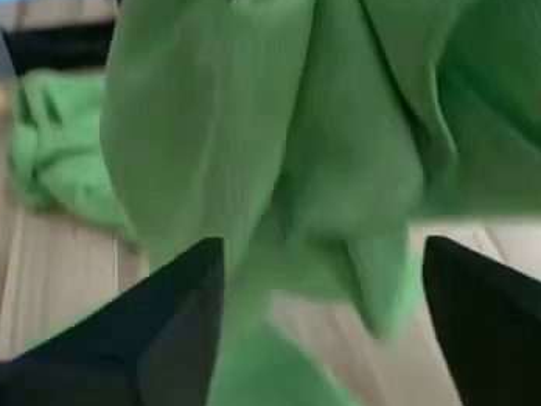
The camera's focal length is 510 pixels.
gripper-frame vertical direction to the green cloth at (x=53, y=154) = Down.
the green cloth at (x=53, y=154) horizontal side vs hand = Left.
